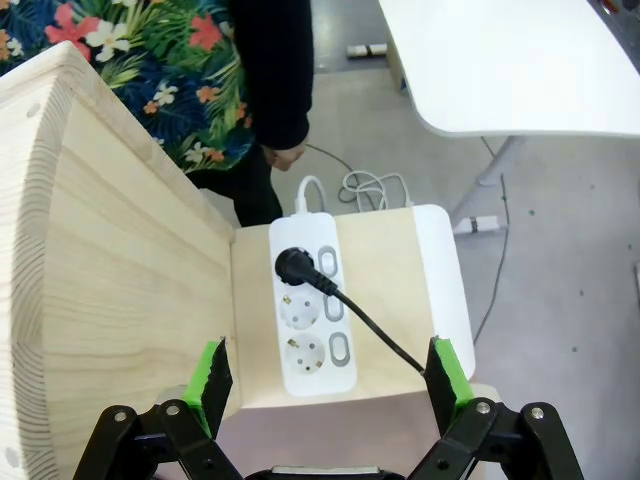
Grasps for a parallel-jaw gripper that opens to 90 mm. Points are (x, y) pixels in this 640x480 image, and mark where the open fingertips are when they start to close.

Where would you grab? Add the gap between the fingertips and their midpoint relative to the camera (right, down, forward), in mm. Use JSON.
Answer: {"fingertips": [[269, 313], [352, 289]], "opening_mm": 85, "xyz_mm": [-10, 52, 352]}

